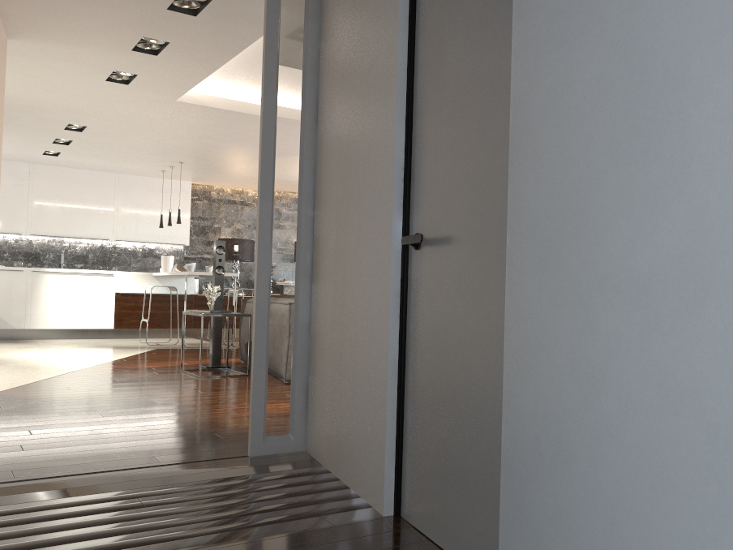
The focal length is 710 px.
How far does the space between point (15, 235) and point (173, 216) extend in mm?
2206

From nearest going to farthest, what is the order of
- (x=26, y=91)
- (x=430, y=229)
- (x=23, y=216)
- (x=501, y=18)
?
(x=501, y=18) < (x=430, y=229) < (x=26, y=91) < (x=23, y=216)

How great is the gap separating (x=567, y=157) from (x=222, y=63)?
15.7 feet

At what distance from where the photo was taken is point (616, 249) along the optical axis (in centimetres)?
110

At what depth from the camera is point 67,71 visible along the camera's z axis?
6044 mm

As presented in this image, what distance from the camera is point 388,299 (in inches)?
100

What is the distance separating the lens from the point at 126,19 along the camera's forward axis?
4.79 metres

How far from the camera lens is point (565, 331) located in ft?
4.00

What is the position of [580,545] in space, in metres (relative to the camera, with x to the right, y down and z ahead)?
(0.36, 0.45, 1.16)

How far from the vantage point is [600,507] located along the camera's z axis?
111 centimetres

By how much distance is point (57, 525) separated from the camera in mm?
2427

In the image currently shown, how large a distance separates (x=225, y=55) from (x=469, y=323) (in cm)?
398

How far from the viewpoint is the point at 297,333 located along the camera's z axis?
354cm

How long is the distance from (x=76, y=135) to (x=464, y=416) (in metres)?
7.74

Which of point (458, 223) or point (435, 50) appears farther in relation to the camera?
point (435, 50)

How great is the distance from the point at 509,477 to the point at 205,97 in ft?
20.2

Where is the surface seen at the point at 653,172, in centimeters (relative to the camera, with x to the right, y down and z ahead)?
(43, -15, 103)

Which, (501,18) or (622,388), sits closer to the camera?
(622,388)

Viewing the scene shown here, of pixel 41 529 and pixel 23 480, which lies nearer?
pixel 41 529

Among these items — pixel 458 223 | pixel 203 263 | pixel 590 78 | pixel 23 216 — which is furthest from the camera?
pixel 203 263

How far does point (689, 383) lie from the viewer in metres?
0.94

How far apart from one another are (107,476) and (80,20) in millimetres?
3175

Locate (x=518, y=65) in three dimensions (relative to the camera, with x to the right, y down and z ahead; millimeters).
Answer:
(305, -420, 1404)
